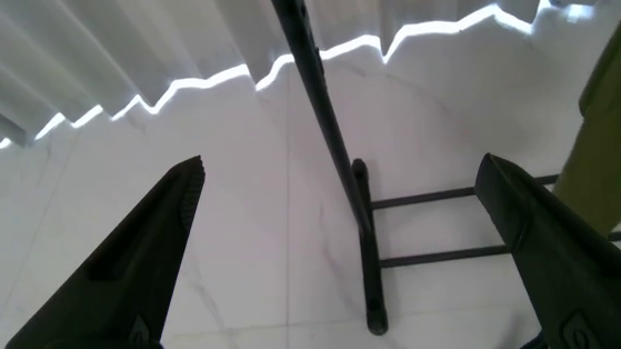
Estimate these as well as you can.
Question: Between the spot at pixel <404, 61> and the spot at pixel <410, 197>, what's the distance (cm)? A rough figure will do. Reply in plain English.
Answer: Roughly 45 cm.

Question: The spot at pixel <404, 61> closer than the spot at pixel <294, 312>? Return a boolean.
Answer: False

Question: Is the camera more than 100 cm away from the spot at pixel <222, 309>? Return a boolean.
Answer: False

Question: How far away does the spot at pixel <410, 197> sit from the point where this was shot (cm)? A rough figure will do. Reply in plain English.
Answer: About 82 cm.

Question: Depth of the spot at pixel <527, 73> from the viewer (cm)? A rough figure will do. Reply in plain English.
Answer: Its depth is about 93 cm.

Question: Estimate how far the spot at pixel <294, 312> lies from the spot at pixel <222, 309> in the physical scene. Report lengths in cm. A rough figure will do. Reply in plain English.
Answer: Straight line: 16 cm.

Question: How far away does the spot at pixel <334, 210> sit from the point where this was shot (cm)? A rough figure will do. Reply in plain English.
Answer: Estimated at 85 cm.

